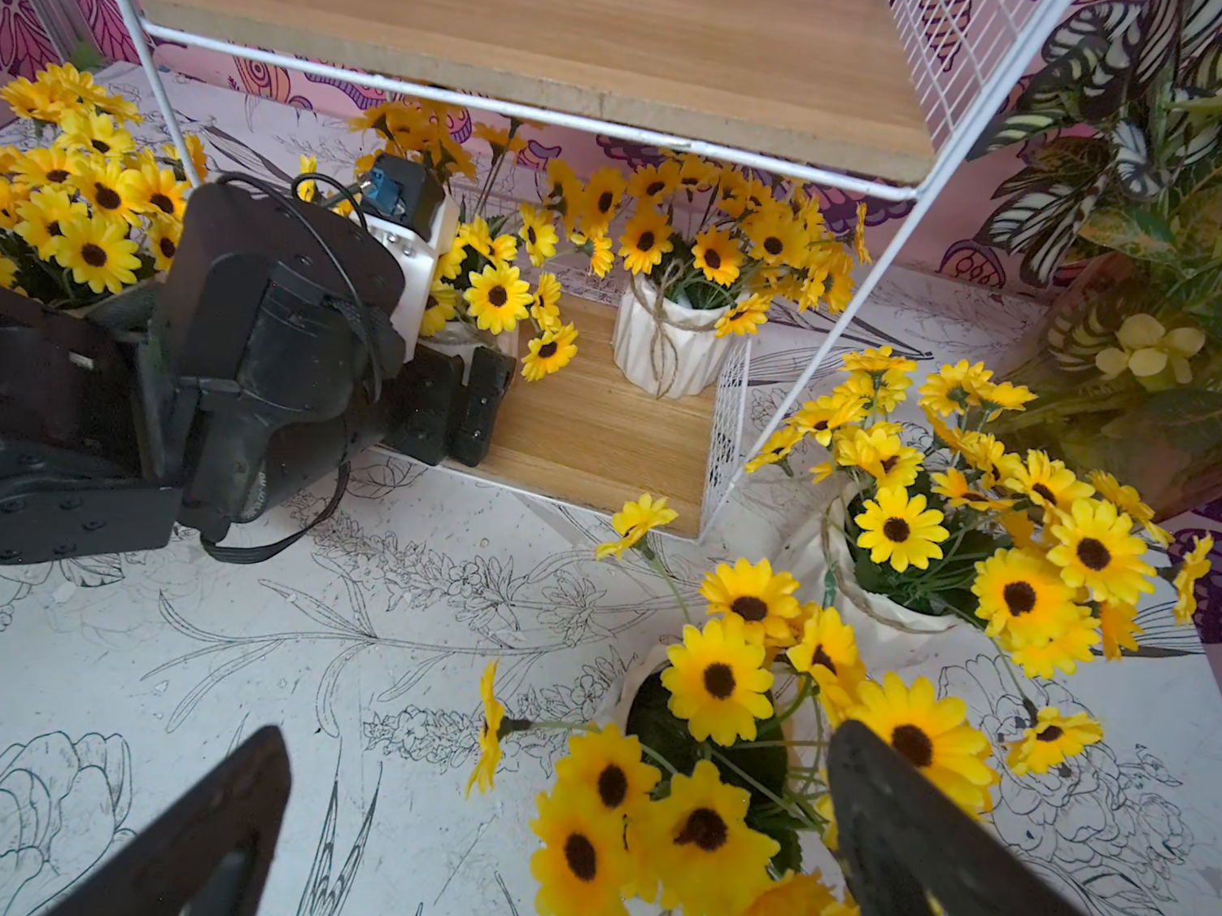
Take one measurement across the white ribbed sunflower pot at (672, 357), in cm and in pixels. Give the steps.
Physical size: about 8.7 cm
Opposite edges: (616, 324), (723, 362)
Apparent size = sqrt((723 - 616)^2 + (362 - 324)^2) = 114 px
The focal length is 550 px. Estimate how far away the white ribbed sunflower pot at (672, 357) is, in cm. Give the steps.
Distance from the camera = focal length * physical size / apparent size = 550 * 8.7 / 114 = 42.0 cm
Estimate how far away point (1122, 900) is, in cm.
29.1
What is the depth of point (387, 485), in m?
0.384
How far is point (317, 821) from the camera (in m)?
0.278
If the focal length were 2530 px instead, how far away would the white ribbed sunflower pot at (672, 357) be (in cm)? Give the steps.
Distance from the camera = focal length * physical size / apparent size = 2530 * 8.7 / 114 = 193.1 cm
